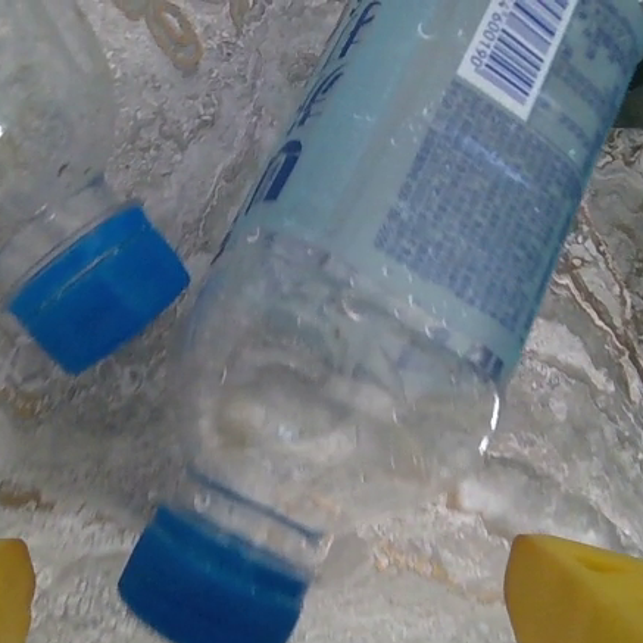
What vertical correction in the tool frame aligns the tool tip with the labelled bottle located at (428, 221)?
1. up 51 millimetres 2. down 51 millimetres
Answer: 1
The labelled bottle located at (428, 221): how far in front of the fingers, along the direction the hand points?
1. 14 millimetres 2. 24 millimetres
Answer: 2
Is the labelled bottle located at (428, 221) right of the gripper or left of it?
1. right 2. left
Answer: 1
